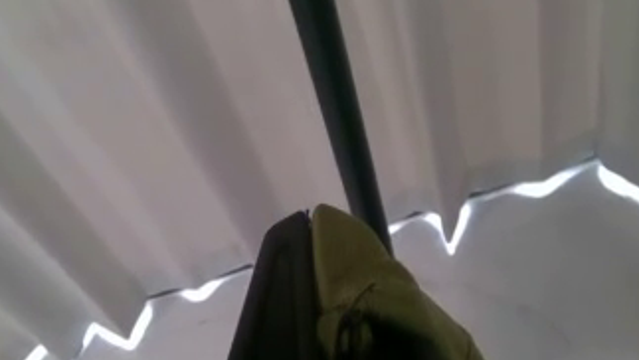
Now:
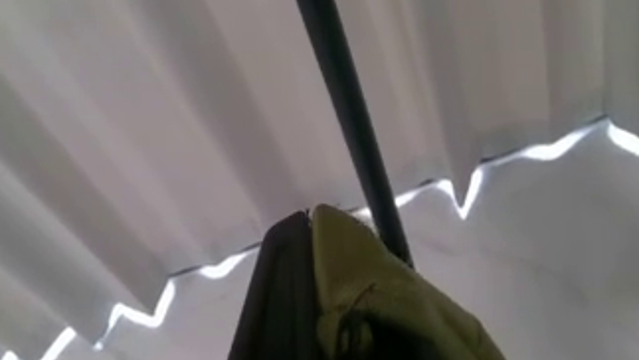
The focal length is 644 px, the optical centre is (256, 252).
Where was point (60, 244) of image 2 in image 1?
[35, 262]
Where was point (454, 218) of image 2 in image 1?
[441, 252]
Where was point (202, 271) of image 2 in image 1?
[182, 294]
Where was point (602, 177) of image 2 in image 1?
[590, 218]
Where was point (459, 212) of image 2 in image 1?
[447, 247]
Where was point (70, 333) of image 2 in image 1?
[42, 351]
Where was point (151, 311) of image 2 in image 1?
[126, 333]
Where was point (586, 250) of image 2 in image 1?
[573, 293]
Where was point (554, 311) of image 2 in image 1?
[540, 355]
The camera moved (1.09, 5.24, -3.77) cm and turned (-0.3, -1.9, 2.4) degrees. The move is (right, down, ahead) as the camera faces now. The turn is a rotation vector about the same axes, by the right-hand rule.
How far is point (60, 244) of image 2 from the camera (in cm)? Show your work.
In image 1: (35, 262)
Lens distortion: small
Without the rotation = (35, 262) rotated by (0.3, 1.9, -2.4) degrees = (59, 267)
Disparity in y = 267 − 244 = 23 px
Pixels from centre = 267 − 252 = 15 px
Depth = (focal length × move down − pixels from centre × move ahead) ÷ disparity = (644 × 5.24 − 15 × (-3.77)) ÷ 23 = (3374.56 − (-56.55)) ÷ 23 = 3431.11 ÷ 23 = 149.2 cm
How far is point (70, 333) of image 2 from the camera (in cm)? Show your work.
In image 1: (42, 351)
Lens distortion: small
Without the rotation = (42, 351) rotated by (0.3, 1.9, -2.4) degrees = (70, 355)
Disparity in y = 355 − 333 = 22 px
Pixels from centre = 355 − 252 = 103 px
Depth = (focal length × move down − pixels from centre × move ahead) ÷ disparity = (644 × 5.24 − 103 × (-3.77)) ÷ 22 = (3374.56 − (-388.31)) ÷ 22 = 3762.87 ÷ 22 = 171.0 cm
